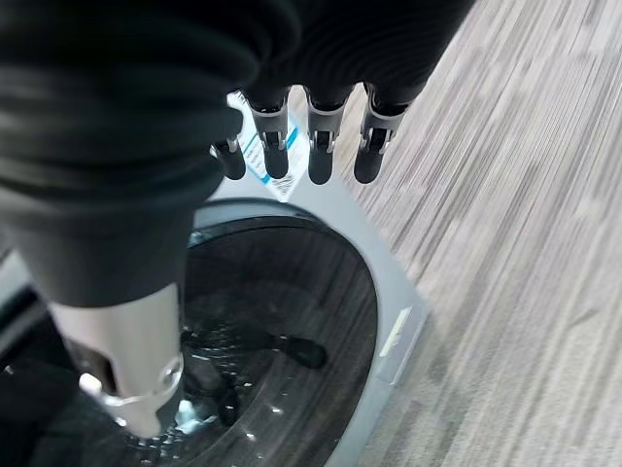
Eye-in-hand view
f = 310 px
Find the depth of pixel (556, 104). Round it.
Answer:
28 inches
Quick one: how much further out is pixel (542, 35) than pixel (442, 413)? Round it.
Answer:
9 inches
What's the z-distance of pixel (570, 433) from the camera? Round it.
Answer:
18 inches
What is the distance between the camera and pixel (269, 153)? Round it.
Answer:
7 inches
